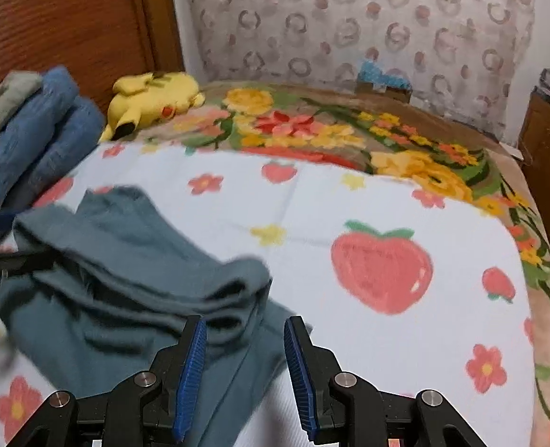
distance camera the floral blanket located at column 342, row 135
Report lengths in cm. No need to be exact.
About 91 centimeters from the camera.
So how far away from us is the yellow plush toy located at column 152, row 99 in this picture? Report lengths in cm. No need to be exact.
It's 90 centimeters away.
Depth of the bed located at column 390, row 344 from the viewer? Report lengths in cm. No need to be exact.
It's 16 centimeters away.
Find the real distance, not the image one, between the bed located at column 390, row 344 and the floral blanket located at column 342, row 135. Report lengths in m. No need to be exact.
I'd say 0.85 meters.
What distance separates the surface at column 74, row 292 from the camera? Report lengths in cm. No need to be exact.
About 16 centimeters from the camera.
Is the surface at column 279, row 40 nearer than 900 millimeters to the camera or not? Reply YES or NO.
NO
